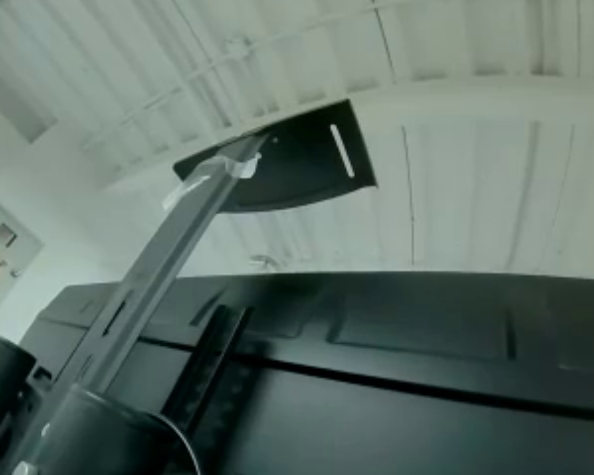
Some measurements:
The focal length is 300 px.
Of the spot at pixel 472,311 and the spot at pixel 262,135, the more remote from the camera is the spot at pixel 262,135.
Seen from the camera, of the spot at pixel 52,105 and the spot at pixel 244,458 the further one is the spot at pixel 52,105.
The spot at pixel 472,311 and the spot at pixel 46,400 sit about 0.329 m from each other.
The spot at pixel 484,377 lies at roughly 0.164 m from the camera.
The 3D distance between the spot at pixel 52,105 and the spot at pixel 262,135 comes to 2.197 m.
Measured from the camera, the spot at pixel 462,311 is 0.216 m away.
